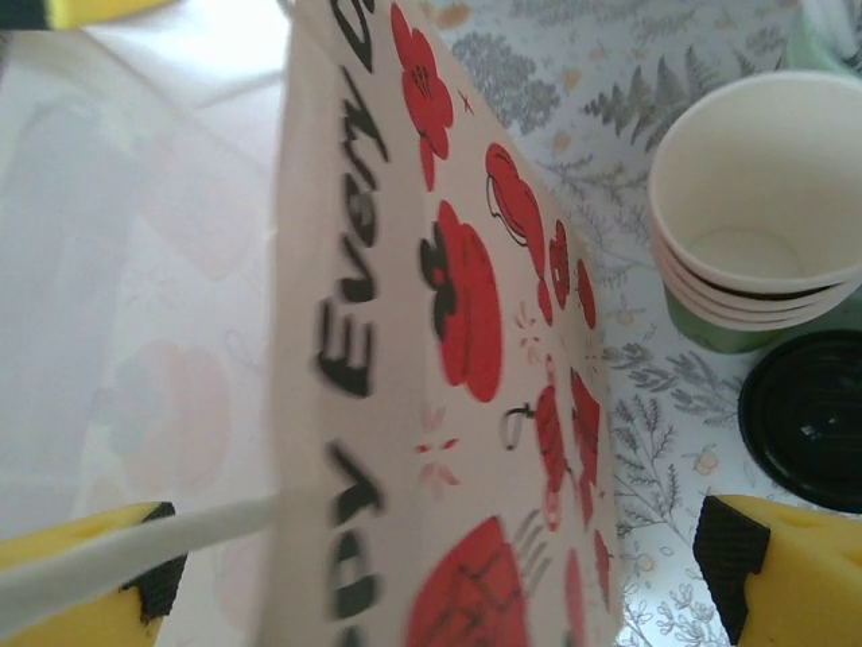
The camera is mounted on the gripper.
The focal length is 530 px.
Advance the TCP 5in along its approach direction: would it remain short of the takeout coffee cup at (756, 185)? Yes.
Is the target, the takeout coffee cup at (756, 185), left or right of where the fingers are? right
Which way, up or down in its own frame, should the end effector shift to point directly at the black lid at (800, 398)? down
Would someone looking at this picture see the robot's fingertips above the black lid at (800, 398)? No.
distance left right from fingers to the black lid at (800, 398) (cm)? 19.9 right
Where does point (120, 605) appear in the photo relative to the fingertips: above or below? Below.
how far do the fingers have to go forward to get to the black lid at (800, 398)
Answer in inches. 6.6
